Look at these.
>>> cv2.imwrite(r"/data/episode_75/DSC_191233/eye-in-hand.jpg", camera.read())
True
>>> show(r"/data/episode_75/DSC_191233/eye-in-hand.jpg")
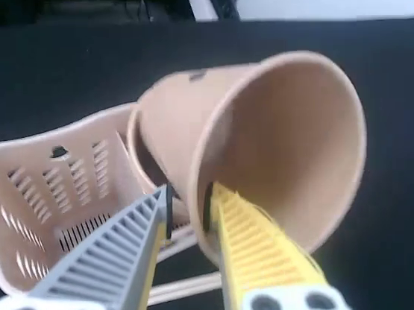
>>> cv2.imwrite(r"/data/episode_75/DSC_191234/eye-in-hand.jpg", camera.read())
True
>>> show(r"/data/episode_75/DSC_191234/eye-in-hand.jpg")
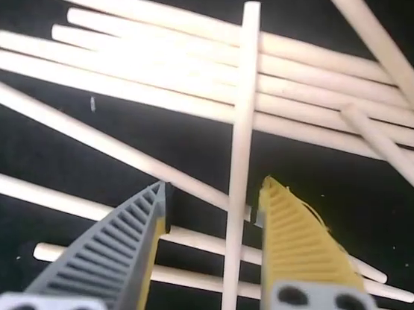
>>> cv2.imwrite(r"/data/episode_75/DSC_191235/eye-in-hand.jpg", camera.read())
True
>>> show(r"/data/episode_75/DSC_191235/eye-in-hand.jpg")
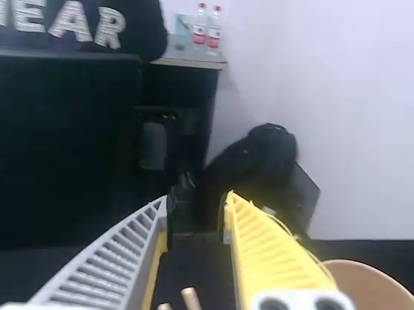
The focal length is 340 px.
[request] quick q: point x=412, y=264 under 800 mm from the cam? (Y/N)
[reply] Y
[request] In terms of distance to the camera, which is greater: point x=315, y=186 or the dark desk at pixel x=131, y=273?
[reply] point x=315, y=186
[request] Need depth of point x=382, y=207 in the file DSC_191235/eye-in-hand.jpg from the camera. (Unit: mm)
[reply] 842
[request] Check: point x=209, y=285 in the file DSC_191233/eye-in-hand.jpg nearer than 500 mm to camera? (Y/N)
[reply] Y
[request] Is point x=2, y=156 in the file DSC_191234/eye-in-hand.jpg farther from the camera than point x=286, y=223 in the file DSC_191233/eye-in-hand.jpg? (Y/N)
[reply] N
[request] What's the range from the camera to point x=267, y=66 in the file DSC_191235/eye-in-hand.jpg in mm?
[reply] 1357
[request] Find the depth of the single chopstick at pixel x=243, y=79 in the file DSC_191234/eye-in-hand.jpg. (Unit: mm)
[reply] 116
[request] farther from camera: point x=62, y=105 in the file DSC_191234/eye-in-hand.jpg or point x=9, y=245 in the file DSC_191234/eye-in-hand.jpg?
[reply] point x=9, y=245 in the file DSC_191234/eye-in-hand.jpg
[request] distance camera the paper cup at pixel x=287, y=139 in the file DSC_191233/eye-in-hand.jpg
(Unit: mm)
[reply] 176
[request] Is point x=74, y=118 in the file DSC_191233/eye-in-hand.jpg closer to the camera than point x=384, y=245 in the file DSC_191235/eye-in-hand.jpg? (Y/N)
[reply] Y
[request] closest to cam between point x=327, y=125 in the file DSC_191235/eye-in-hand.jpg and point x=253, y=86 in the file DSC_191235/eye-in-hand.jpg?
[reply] point x=327, y=125 in the file DSC_191235/eye-in-hand.jpg
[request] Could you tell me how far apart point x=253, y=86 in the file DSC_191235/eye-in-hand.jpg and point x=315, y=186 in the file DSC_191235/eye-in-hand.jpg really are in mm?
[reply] 509
